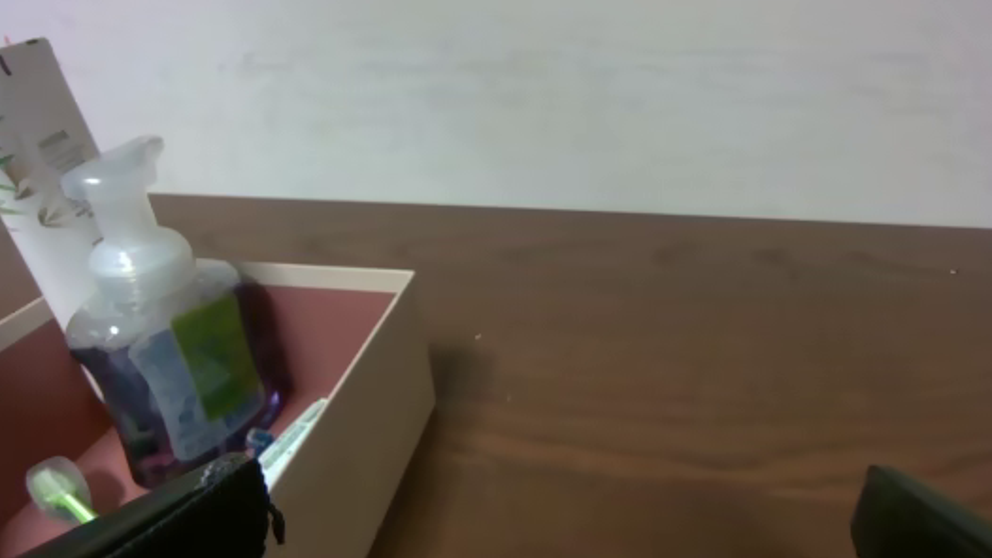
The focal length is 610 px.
Prompt: Give the depth of the bottle at column 153, row 336 relative to the camera.
Response: roughly 27.5 cm

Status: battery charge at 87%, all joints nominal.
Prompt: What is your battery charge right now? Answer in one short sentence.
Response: My battery charge is at 87%.

Prompt: Lateral shift needed to align the end effector with the bottle at column 153, row 336?
Response: left by 18.2 cm

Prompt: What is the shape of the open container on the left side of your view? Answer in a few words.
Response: Rectangular, with straight sides

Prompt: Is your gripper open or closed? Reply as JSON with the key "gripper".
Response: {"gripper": "open"}

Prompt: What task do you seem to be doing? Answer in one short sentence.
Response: I seem to be putting items into a box or taking them out of it on a wooden surface.

